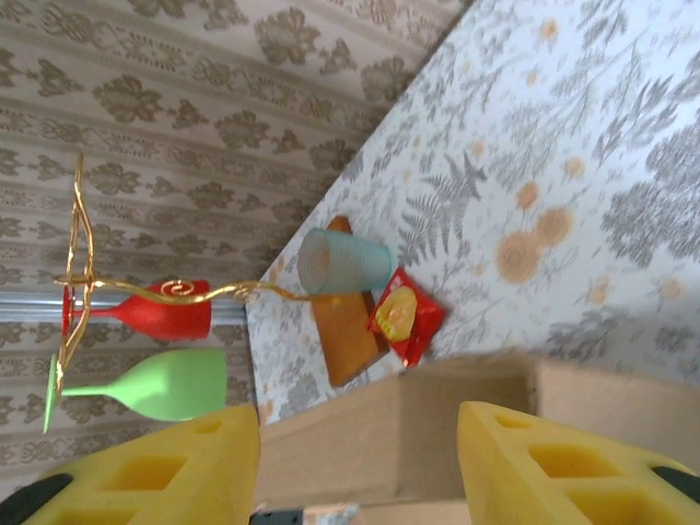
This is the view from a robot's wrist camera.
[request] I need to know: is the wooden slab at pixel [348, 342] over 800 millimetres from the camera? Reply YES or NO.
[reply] NO
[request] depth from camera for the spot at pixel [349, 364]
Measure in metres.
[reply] Close to 0.553 metres.
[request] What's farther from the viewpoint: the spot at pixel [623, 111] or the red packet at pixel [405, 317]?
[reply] The red packet at pixel [405, 317].
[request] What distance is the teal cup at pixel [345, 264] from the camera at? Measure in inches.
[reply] 18.5 inches, roughly.
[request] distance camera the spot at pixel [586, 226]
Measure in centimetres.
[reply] 33.3 centimetres, roughly.
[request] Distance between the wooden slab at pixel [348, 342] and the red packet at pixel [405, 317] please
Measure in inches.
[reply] 5.0 inches or so.
